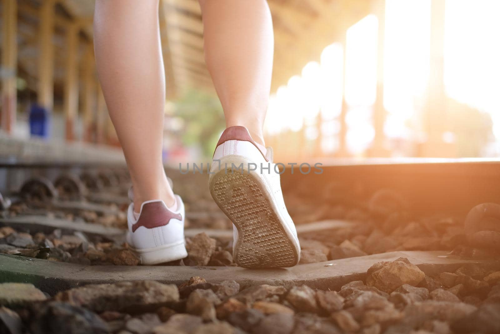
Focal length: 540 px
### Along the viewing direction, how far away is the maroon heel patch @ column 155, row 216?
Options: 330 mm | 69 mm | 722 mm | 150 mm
722 mm

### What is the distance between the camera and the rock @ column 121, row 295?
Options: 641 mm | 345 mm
641 mm

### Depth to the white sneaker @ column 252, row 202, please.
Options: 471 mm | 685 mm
685 mm

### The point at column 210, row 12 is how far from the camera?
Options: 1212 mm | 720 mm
720 mm

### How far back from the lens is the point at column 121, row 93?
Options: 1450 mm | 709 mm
709 mm

